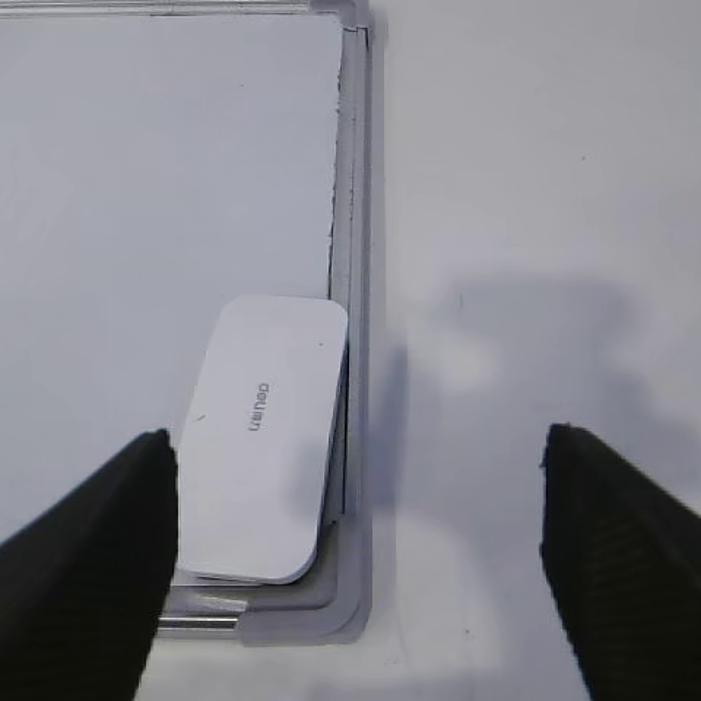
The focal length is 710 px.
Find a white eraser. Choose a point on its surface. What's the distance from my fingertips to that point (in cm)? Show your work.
Where the fingertips would meet: pixel (357, 474), depth ≈ 12.1 cm
White eraser: pixel (254, 446), depth ≈ 29.3 cm
Ahead = object depth − fingertip depth = 29.3 − 12.1 = 17.2 cm
Right of the fingertips ≈ -4.4 cm
Down from the fingertips ≈ 2.5 cm
Total distance = √(ahead² + right² + down²) = √(17.2² + (-4.4)² + 2.5²) = 17.9 cm
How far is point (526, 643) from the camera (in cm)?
27.7
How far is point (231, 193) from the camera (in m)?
0.417
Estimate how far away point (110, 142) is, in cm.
44.7
